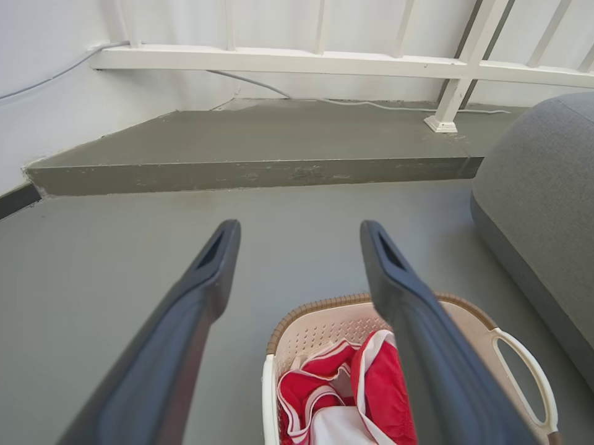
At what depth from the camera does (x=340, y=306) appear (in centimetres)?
36.6

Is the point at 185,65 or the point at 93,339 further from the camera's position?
the point at 185,65

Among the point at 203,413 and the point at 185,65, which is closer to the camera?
the point at 203,413

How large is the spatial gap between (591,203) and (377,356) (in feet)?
1.130

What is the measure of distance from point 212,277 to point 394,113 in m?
0.922

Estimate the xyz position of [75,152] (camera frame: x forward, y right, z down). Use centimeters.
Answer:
(60.4, -46.0, -14.5)

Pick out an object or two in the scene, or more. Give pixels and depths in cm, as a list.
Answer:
- raised concrete step (265, 148): 69.0 cm
- white railing (327, 62): 65.0 cm
- basket (327, 321): 37.7 cm

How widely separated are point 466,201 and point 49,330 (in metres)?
0.860

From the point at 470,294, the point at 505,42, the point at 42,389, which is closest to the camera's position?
the point at 42,389

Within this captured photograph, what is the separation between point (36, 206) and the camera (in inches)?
23.17

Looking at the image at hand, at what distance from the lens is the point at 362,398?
0.346 meters

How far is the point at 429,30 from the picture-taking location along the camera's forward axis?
0.845m

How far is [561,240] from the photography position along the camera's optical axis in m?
0.427

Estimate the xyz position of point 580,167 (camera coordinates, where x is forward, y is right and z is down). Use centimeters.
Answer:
(40.4, 38.5, -7.5)

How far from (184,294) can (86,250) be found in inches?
22.67

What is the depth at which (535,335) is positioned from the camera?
0.503m

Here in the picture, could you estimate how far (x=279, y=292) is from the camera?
521mm

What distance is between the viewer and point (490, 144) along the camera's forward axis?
80.8cm
